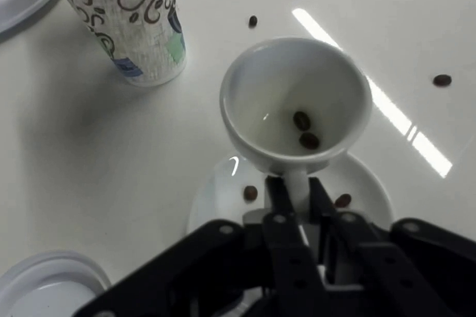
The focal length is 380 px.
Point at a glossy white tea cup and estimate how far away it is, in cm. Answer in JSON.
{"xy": [287, 90], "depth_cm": 18.6}
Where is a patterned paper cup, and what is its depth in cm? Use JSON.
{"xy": [138, 33], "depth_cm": 26.5}
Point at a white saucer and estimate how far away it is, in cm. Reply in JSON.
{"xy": [367, 188], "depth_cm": 23.2}
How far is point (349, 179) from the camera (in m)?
0.239
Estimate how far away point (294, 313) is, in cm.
7.7
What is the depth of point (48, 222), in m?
0.277
